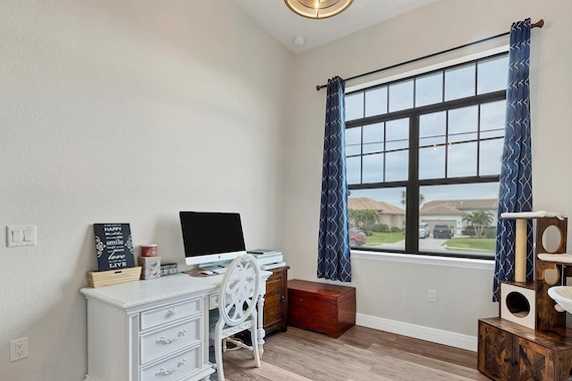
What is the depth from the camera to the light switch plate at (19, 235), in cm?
158.9
